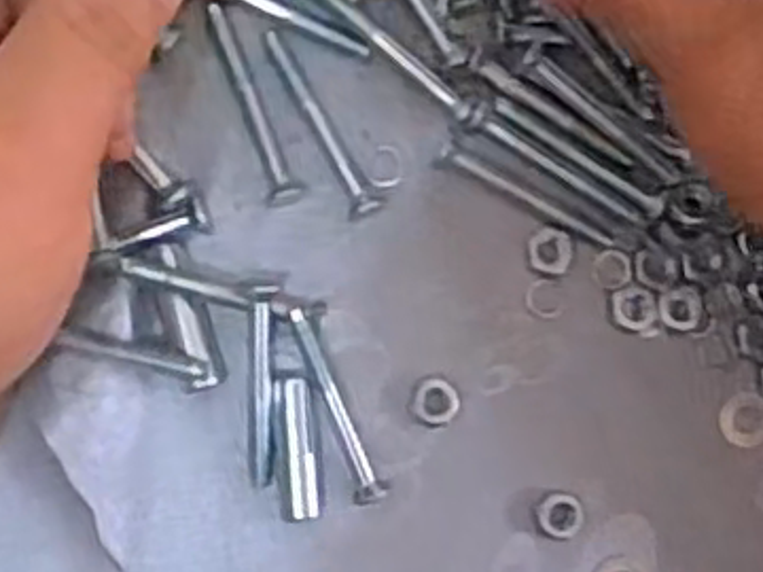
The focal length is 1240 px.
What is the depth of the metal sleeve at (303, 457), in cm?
34.0
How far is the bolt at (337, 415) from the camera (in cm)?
33.9
